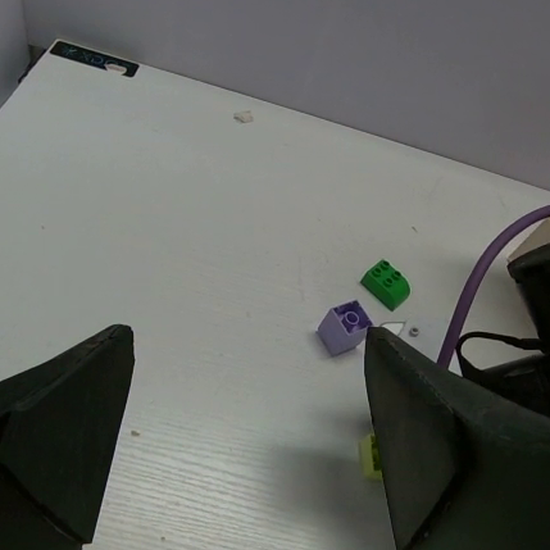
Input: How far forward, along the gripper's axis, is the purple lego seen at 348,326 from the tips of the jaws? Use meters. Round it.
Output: about 0.18 m
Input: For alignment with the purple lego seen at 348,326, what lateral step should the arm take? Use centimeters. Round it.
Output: 8 cm right
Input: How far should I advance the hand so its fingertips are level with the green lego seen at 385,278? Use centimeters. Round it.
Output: about 26 cm
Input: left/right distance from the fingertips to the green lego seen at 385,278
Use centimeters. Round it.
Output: 13 cm right
